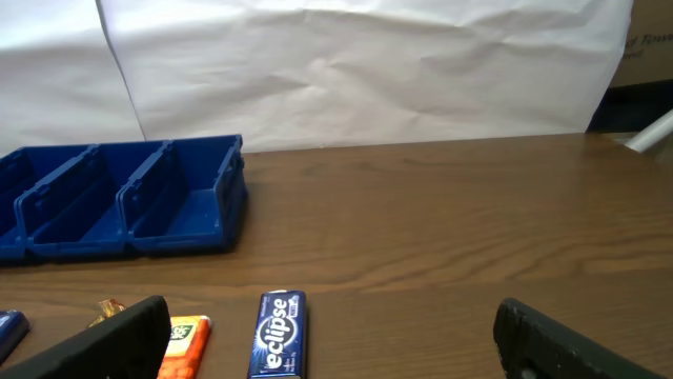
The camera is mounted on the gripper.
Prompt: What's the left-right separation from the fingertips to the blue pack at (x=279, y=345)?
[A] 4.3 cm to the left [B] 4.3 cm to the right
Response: A

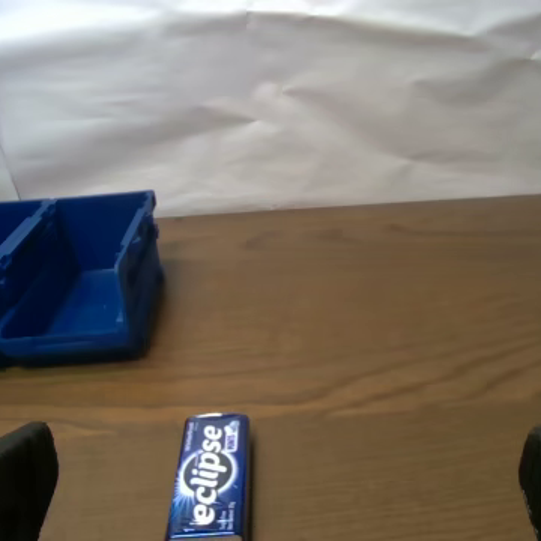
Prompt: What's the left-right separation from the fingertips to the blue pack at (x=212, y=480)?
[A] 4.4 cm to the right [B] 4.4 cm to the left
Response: B

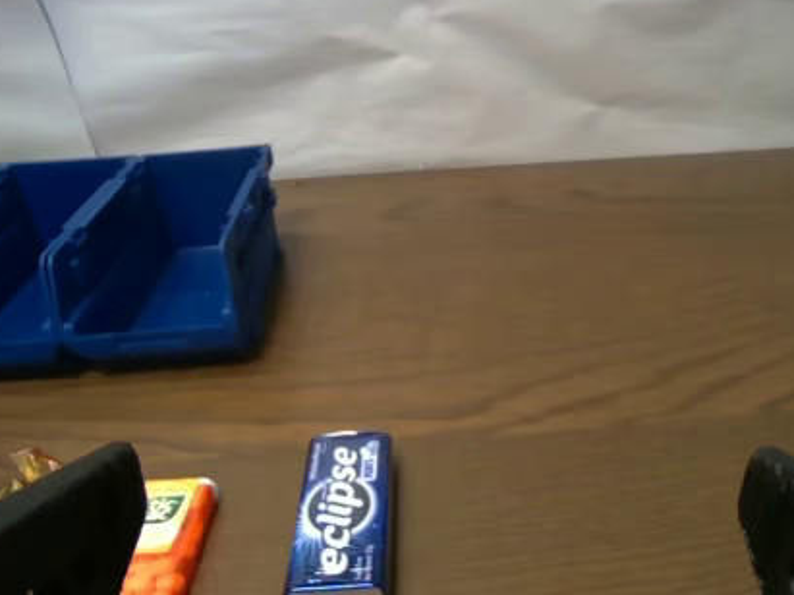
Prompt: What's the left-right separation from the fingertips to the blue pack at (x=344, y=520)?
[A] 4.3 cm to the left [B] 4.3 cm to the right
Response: A

